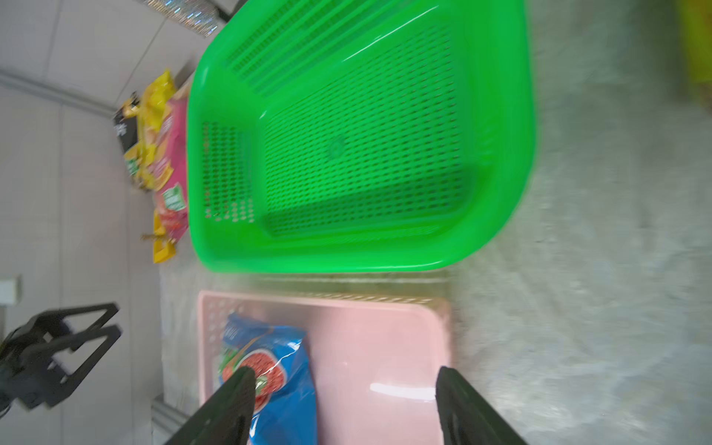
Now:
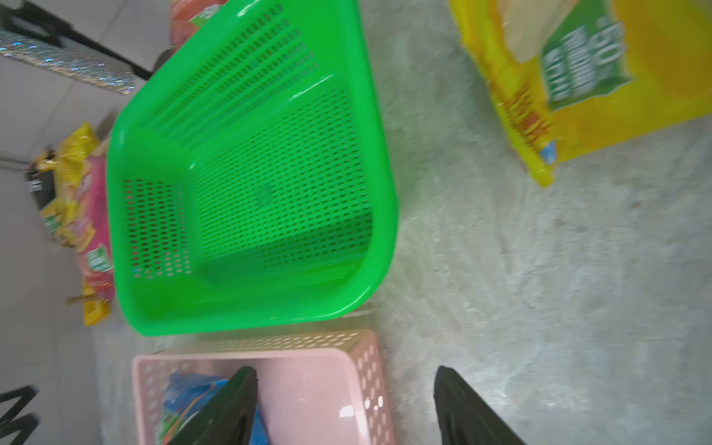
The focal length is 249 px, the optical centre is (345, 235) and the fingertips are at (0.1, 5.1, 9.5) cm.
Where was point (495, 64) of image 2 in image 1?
out of view
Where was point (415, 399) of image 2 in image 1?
[489, 380]
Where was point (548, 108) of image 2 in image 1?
out of view
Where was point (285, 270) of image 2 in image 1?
[351, 227]
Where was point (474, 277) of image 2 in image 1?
[591, 253]
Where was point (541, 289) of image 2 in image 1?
[694, 277]
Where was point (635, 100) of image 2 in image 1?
out of view
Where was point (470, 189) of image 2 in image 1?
[606, 145]
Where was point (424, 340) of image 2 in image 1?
[510, 319]
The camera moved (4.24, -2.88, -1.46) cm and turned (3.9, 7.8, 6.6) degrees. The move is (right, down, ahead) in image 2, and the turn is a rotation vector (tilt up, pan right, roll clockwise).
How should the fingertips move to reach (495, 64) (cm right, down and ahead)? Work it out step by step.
Match in image 1: out of view, so can't triangulate
Depth by eye ≈ 16.9 cm
Right of the camera ≈ 10.2 cm
Down from the camera ≈ -10.8 cm
Offset = (right, down, depth) − fingertips = (10.2, -10.8, 16.9) − (0.1, 5.1, 9.5) = (10.1, -15.9, 7.4) cm
Would the fingertips close on that exact spot? no
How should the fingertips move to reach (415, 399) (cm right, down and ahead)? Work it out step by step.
Match in image 1: (489, 380)
Lens distortion: small
Without the rotation = (489, 380) rotated by (-3.9, -7.8, -6.6) degrees = (467, 377)
Parallax in x = 467 − 415 = 52 px
Pixels from centre = 467 − 345 = 122 px
Depth = (focal length × move right − pixels from centre × move ahead) / parallax = (249 × 4.24 − 122 × (-1.46)) / 52 = (1055.76 − (-178.12)) / 52 = 1233.88 / 52 = 23.7 cm
Right of the camera ≈ 6.7 cm
Down from the camera ≈ 14.5 cm
Offset = (right, down, depth) − fingertips = (6.7, 14.5, 23.7) − (0.1, 5.1, 9.5) = (6.6, 9.4, 14.2) cm
Would the fingertips close on that exact spot? no
